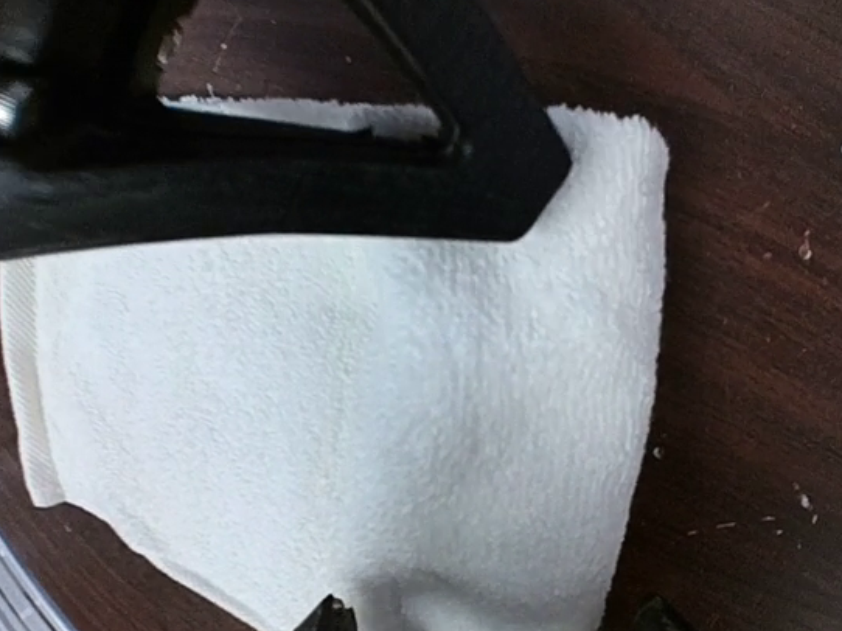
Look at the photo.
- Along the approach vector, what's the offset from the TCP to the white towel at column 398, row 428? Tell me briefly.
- Around 20 mm to go.
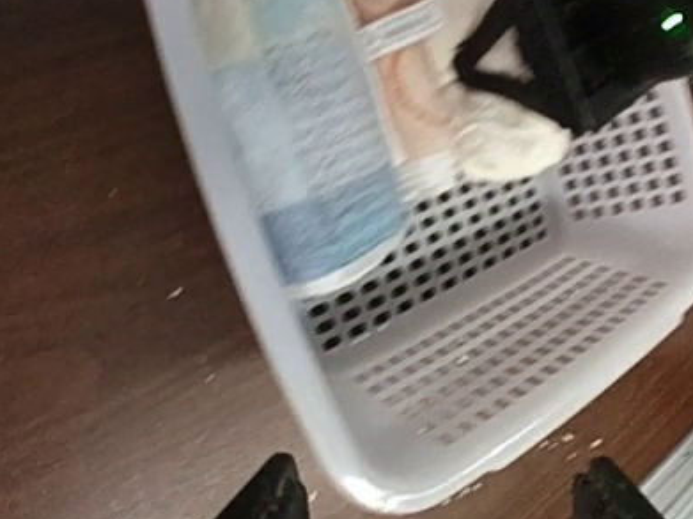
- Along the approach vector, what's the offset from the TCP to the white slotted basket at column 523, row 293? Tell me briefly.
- Around 225 mm to go.
